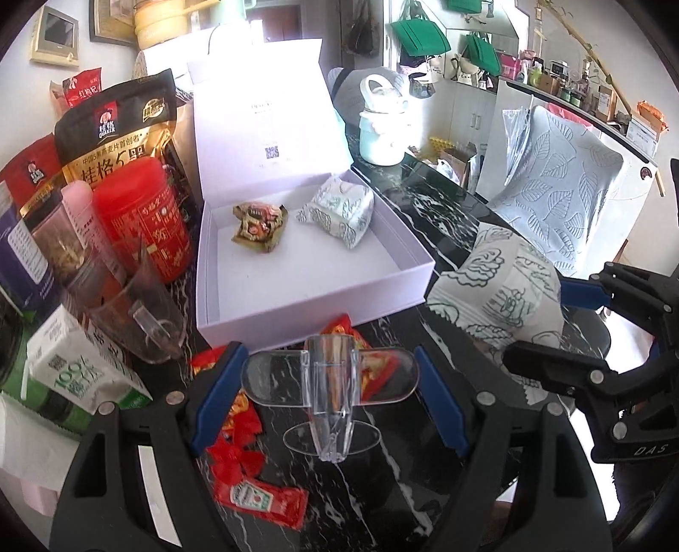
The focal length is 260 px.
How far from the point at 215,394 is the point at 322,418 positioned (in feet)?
0.143

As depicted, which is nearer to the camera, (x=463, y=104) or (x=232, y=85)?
(x=232, y=85)

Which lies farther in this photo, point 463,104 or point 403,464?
point 463,104

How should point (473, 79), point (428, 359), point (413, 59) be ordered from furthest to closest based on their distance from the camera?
point (473, 79)
point (413, 59)
point (428, 359)

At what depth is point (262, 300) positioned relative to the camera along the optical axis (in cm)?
27.7

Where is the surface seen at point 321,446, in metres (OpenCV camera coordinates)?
(-0.007, 0.073, 0.095)

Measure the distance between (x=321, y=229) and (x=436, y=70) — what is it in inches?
89.20

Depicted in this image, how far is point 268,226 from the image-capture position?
31.6 centimetres

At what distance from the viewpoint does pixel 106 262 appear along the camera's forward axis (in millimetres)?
206

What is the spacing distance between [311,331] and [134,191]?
240 millimetres

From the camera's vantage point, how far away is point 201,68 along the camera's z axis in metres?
0.276

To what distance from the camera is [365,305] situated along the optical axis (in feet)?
0.793

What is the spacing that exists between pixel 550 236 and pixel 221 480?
108.4cm

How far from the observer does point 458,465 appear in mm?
159

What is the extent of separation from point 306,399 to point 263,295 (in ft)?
0.647

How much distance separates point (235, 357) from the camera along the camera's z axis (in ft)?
0.326

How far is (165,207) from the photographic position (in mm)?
247

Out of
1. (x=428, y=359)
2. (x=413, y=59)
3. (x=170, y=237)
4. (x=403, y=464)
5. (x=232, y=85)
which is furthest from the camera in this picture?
(x=413, y=59)

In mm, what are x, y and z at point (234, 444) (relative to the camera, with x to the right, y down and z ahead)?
(-78, 127, 156)

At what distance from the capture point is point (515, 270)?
3.65 inches

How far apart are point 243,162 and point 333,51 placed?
3274 millimetres

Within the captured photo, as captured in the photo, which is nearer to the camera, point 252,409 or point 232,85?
point 252,409

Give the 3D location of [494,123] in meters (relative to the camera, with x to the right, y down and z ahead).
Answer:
(1.063, -1.029, 1.330)
